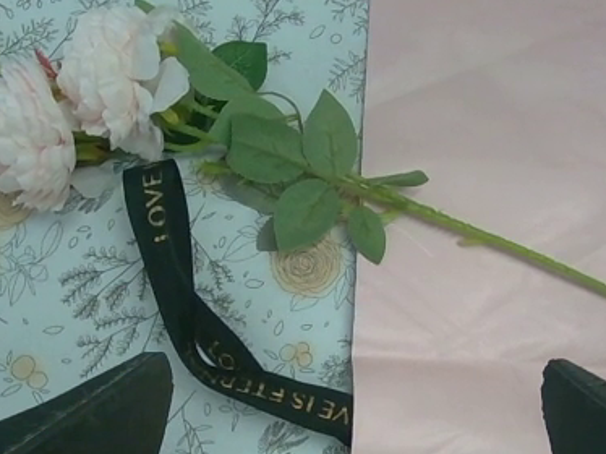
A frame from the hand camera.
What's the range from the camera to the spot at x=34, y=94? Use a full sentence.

Relative to the camera, the spot at x=34, y=94 sits at a depth of 30.6cm.

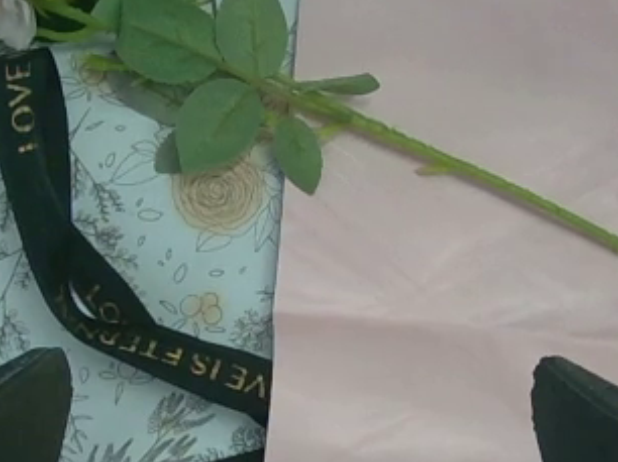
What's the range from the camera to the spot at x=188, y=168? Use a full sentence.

Relative to the camera, the spot at x=188, y=168 sits at a depth of 32.4cm.

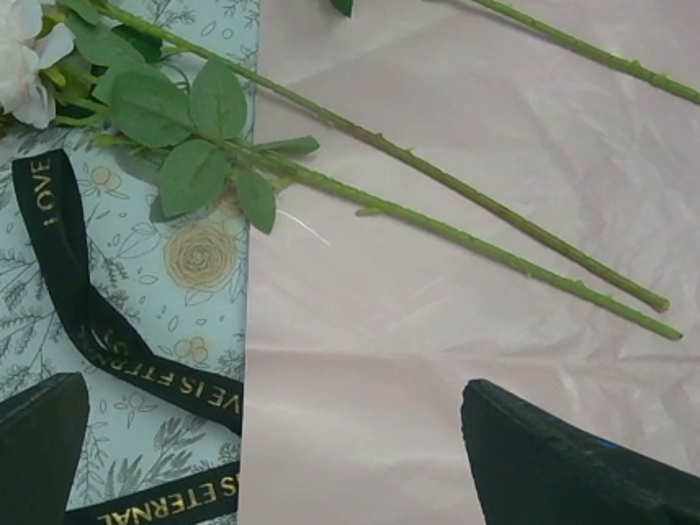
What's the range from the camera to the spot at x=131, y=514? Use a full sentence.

Relative to the camera, the spot at x=131, y=514 sits at a depth of 31.1cm.

